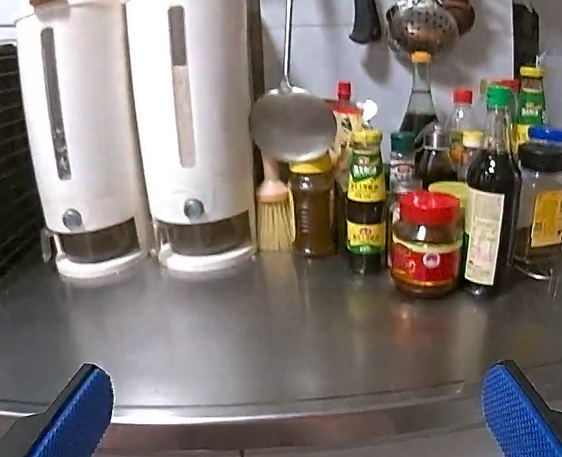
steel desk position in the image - (294, 339)
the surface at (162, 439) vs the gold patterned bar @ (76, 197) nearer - gold patterned bar not found
